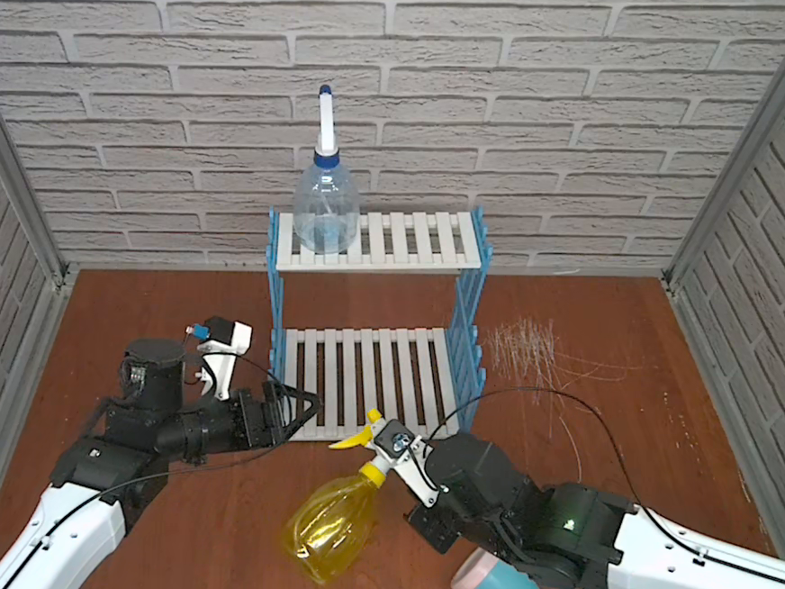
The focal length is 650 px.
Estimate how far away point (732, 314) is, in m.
1.112
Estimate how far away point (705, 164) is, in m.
1.090
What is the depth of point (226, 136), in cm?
105.4
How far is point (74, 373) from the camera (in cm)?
107.8
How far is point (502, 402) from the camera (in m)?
1.053
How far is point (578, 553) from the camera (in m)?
0.523
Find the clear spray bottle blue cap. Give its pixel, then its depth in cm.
(326, 206), 88.8 cm
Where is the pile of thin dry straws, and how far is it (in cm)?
(529, 346), 112.3 cm
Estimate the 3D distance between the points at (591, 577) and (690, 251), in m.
0.880
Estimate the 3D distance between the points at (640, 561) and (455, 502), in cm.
15.3
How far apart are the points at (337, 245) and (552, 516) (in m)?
0.462
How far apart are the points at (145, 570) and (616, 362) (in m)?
0.813
